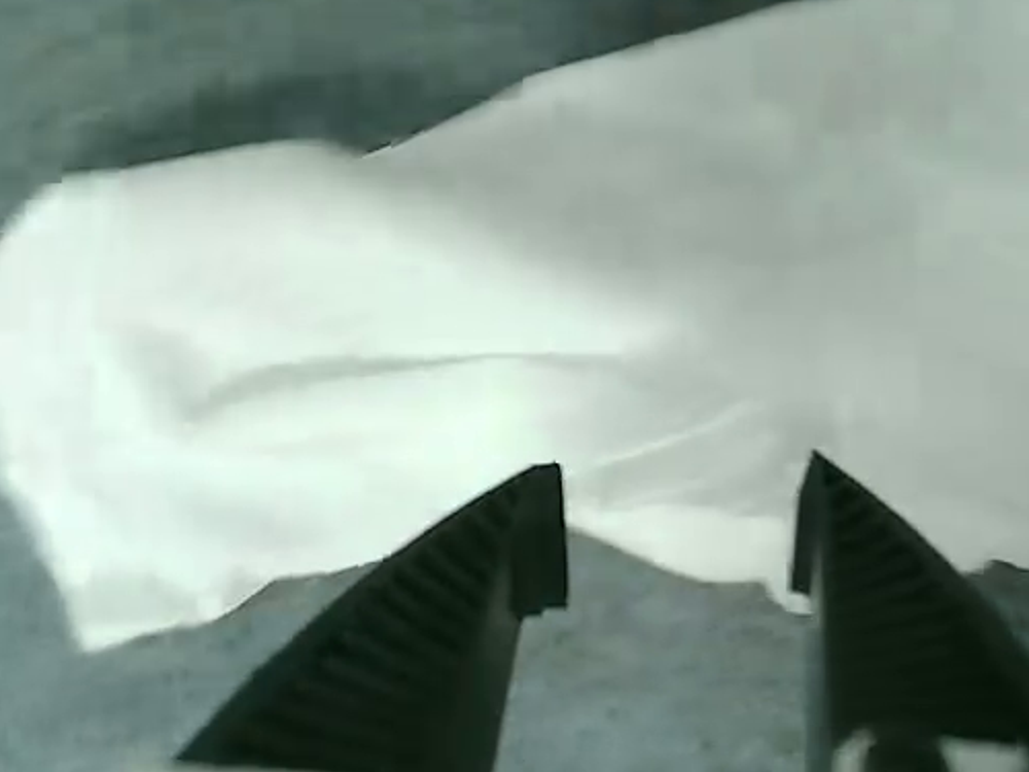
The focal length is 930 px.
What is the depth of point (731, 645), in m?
0.225
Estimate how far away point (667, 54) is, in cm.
18.7
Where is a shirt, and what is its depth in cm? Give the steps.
Pixel: (787, 250)
Edge pixels: (604, 57), (750, 581)
Apparent size = sqrt((750 - 604)**2 + (581 - 57)**2) = 544 px
Actual size ~ 12.3 cm
Depth = focal length * actual size / apparent size = 930 * 12.3 / 544 = 21.0 cm
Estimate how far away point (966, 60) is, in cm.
18.5
